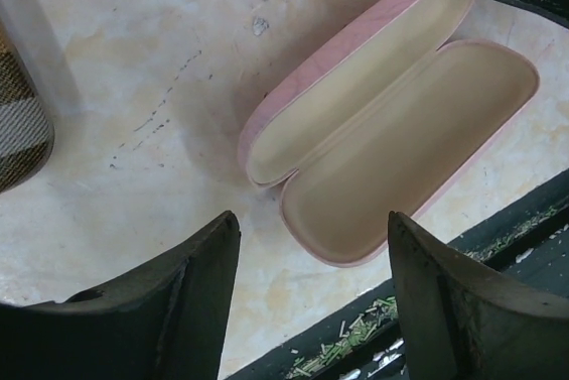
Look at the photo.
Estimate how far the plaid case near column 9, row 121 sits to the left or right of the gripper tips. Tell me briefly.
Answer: Should be 10.7 cm to the left.
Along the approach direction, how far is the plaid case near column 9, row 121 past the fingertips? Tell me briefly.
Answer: Approx. 1.9 cm.
